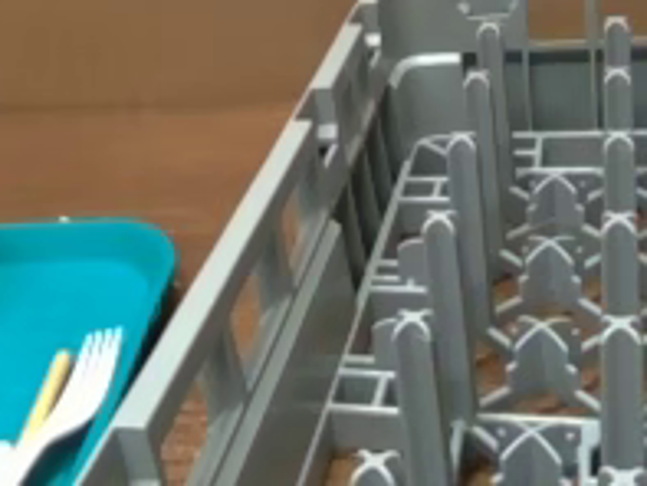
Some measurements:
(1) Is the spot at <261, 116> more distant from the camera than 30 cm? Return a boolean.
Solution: True
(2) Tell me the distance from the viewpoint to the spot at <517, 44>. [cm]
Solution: 49.0
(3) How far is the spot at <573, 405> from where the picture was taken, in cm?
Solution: 37.5
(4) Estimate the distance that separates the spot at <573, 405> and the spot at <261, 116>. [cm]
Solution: 31.5
